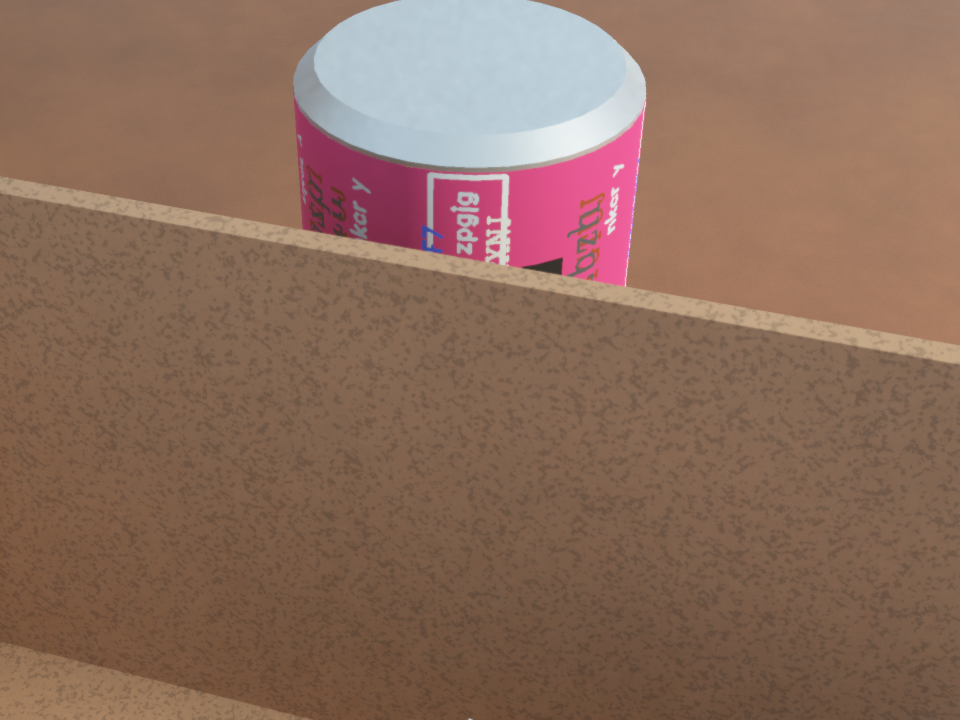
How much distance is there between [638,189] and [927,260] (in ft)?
0.31

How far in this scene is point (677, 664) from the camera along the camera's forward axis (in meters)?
0.24

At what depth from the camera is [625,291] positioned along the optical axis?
0.661ft

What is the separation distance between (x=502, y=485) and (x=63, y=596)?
10.6 centimetres

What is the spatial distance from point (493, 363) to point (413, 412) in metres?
0.02

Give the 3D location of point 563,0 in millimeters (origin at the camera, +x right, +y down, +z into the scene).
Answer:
(35, -150, 572)

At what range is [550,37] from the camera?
0.26m

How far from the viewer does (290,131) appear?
480 mm

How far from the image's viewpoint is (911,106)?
506 mm

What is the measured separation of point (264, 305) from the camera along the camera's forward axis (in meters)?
0.22

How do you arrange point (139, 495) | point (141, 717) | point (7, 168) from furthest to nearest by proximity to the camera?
point (7, 168)
point (141, 717)
point (139, 495)

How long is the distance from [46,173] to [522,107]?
262 millimetres

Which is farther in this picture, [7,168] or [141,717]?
[7,168]

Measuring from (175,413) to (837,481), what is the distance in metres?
0.11

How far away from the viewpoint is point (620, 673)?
0.25 metres

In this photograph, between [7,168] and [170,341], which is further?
[7,168]

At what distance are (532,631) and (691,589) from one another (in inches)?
1.29

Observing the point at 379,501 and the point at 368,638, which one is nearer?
the point at 379,501

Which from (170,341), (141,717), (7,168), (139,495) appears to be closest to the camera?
(170,341)

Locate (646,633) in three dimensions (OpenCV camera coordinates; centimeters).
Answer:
(2.9, 4.8, 24.0)

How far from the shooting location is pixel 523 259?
9.68 inches

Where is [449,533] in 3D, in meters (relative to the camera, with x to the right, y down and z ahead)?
(-0.005, 0.030, 0.238)

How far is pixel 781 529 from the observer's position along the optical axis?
0.22m
